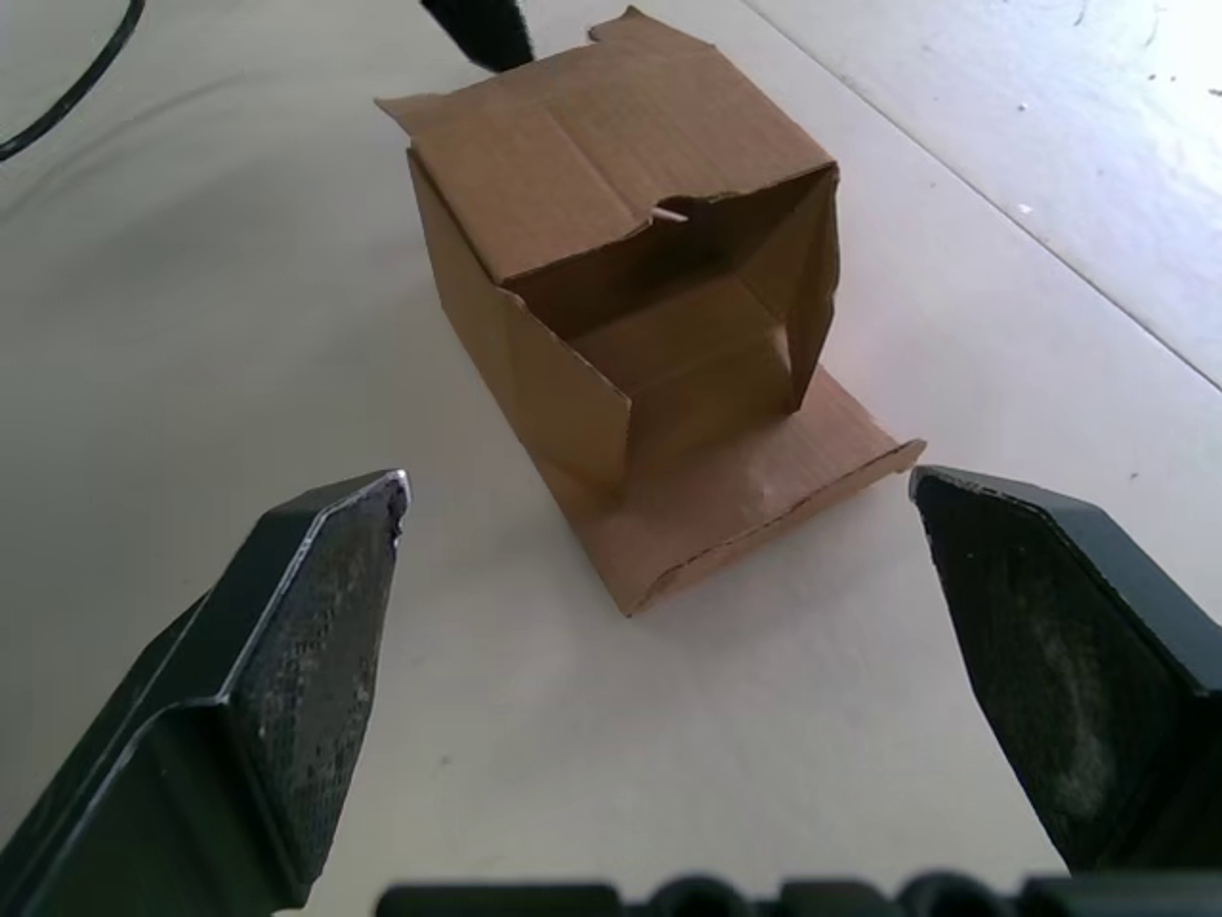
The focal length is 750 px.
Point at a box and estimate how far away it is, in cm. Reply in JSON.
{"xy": [631, 214], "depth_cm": 19.2}
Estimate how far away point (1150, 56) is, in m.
0.315
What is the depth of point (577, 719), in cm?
17.9
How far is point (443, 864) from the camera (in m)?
0.161
